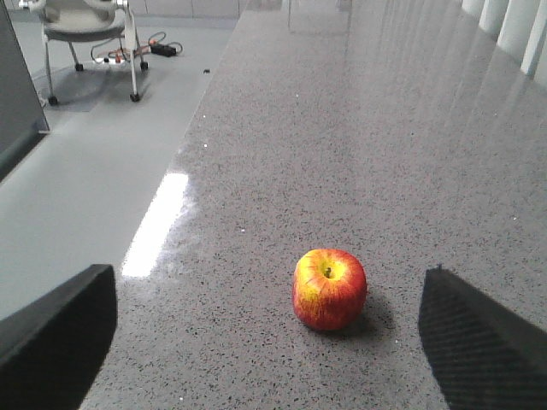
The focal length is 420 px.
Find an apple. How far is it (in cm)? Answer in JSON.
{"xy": [329, 282], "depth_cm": 36.8}
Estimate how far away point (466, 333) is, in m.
0.094
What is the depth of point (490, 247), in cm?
49.3
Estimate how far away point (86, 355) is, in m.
0.098
